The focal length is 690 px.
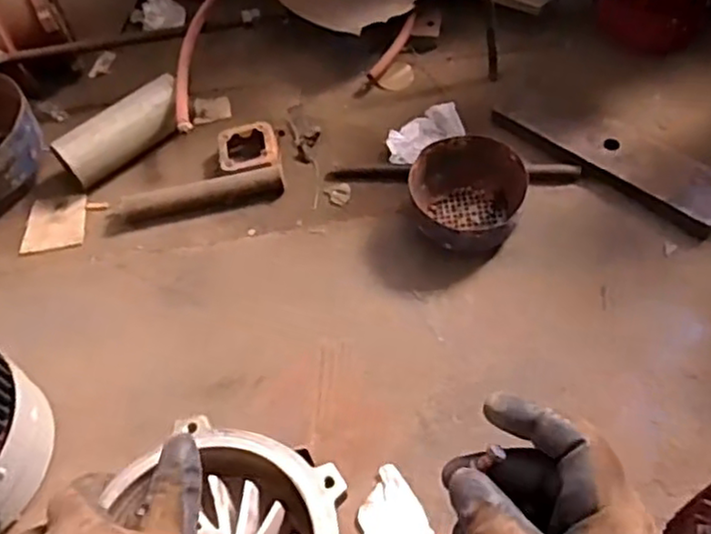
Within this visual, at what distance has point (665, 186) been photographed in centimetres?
103.0

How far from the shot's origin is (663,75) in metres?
1.218

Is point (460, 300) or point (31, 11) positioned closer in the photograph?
point (460, 300)

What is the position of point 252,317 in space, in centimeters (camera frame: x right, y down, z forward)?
(-15.1, 7.5, 103.7)

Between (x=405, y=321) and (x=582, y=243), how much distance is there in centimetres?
30.0

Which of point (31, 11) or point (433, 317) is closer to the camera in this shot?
point (433, 317)

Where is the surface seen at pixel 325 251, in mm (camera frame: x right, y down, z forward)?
(-45, -24, 1095)

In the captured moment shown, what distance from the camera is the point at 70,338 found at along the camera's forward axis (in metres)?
1.036

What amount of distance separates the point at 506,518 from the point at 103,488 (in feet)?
0.865

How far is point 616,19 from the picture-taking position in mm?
1270

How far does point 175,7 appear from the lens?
141.5cm

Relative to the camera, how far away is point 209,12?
4.311 ft

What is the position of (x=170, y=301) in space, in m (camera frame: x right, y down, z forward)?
(-0.277, 0.052, 1.066)

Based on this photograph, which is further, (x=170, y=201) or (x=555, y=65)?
(x=555, y=65)

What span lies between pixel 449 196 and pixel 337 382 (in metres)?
0.363

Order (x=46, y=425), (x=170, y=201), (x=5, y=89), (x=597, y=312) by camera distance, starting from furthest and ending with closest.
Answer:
1. (x=5, y=89)
2. (x=170, y=201)
3. (x=597, y=312)
4. (x=46, y=425)

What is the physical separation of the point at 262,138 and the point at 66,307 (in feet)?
1.366

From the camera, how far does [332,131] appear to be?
4.030ft

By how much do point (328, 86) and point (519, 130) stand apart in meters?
0.372

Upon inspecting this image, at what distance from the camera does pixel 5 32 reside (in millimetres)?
1225

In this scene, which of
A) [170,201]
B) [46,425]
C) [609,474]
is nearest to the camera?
[609,474]

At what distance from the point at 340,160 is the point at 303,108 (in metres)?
0.145

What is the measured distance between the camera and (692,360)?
0.924 metres
